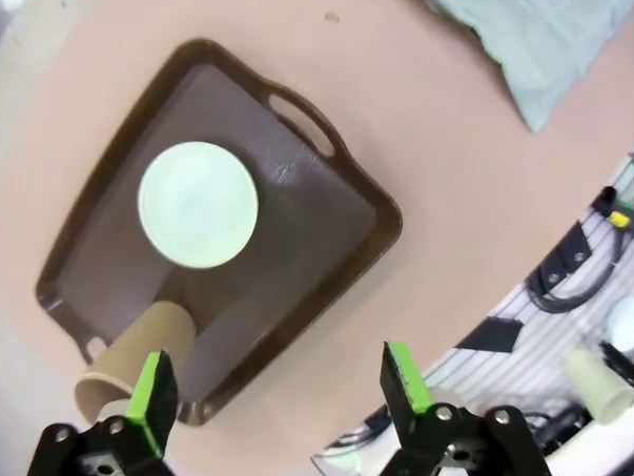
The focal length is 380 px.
Operator: How much greater is the camera distance to the spot at (237, 107) than to the spot at (509, 442)? Give it in centimetres. Format: JSON
Robot: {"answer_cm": 27.5}
Operator: Quick one: depth of the spot at (499, 418)? Give it in centimetres. Format: JSON
Robot: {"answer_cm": 9.2}
Operator: distance camera the spot at (487, 261)
Give it in centimetres. Format: JSON
Robot: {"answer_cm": 40.4}
Operator: Which is more close to camera, the spot at (240, 443) or the spot at (261, 205)? Format: JSON
Robot: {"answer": "spot at (261, 205)"}
Operator: What distance is the spot at (49, 100) from the camera at? Give it in centimetres. Format: JSON
Robot: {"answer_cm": 35.2}
Operator: how far the spot at (509, 442) from the spot at (49, 100)
Give it in centimetres. Format: JSON
Robot: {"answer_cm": 50.5}
Operator: Measure the straight-line distance from the spot at (499, 418) to the spot at (240, 443). Give it in centimetres. Format: JSON
Robot: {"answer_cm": 49.1}
